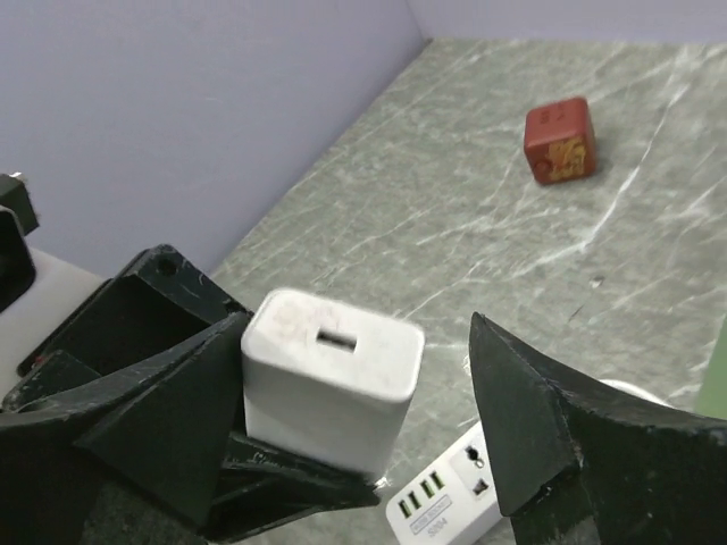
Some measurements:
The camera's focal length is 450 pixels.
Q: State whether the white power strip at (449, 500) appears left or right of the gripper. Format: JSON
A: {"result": "right"}
